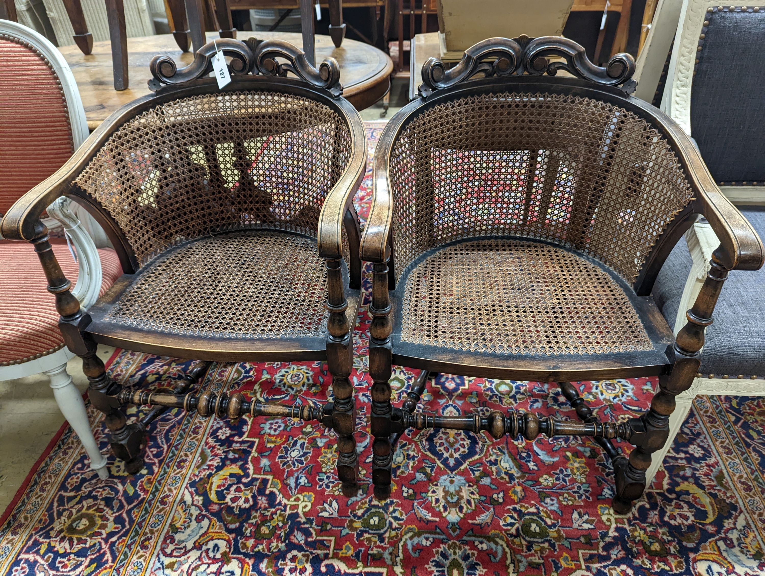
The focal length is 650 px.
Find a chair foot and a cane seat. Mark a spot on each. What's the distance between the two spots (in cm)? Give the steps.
Chair foot: pixel (76, 414), depth ≈ 135.8 cm
Cane seat: pixel (522, 307), depth ≈ 129.3 cm
Gap in the image plane ≈ 94.8 cm
Depth gap = 135.8 - 129.3 = 6.5 cm
Straight-line distance = sqrt(gap in the image plane^2 + depth gap^2) = sqrt(94.8^2 + 6.5^2) = 95.0 cm
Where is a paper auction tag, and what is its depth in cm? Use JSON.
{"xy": [220, 69], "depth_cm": 136.3}
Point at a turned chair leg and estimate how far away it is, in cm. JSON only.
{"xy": [667, 393], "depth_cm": 117.7}
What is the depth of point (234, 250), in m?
1.464
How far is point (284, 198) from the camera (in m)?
1.515
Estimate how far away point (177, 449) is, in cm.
150.9
